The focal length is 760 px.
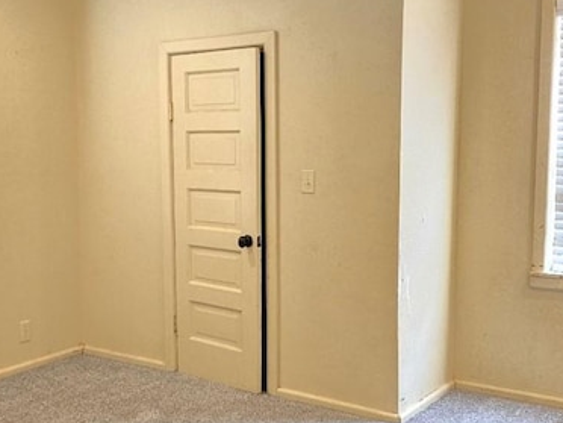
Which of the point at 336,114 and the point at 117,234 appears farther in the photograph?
the point at 117,234

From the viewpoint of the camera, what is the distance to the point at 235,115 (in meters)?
4.11

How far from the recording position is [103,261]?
188 inches

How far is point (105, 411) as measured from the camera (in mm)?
3860

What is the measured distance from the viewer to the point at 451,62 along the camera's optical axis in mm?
4083

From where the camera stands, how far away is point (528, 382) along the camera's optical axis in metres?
4.16

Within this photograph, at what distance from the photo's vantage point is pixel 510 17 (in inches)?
159

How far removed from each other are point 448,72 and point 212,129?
4.20 ft

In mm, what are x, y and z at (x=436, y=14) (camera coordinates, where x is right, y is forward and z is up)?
(769, 3911, 984)

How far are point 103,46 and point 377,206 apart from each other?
2.03 metres

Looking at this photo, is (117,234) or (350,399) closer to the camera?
(350,399)

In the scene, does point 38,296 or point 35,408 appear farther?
point 38,296

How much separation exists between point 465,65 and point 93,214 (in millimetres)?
2386

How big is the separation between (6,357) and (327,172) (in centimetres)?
221

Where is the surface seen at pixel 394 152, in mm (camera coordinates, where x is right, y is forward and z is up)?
(531, 3695, 280)

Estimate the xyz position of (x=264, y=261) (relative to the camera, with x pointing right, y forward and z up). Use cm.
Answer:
(-10, 413, -27)

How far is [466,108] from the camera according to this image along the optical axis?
165 inches

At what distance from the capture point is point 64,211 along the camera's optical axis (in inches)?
186

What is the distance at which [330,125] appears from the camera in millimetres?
3848

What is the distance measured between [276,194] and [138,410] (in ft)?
4.36

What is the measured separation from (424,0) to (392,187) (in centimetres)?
92
